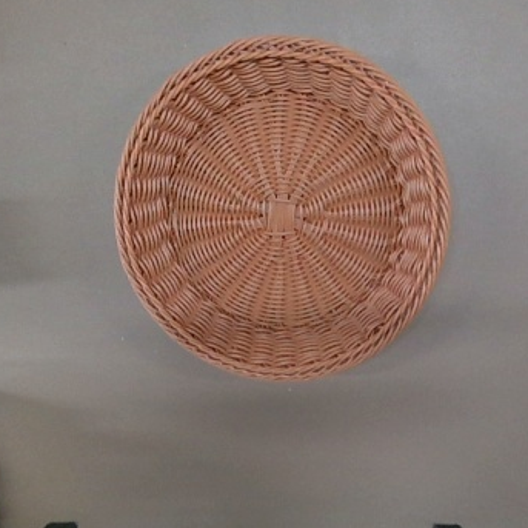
Teleop here, how wide is the whole basket so I can set the jaws? (in cm) Number only. Answer: 28.9
